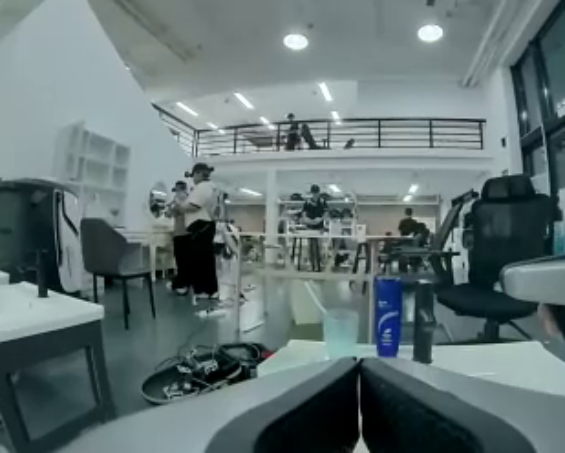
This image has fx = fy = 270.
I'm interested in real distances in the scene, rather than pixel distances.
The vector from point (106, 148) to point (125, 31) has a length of 448 cm.
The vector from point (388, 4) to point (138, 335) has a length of 640 cm.
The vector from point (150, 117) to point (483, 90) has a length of 694 cm.
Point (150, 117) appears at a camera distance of 399 cm.
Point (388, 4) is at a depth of 427 cm.
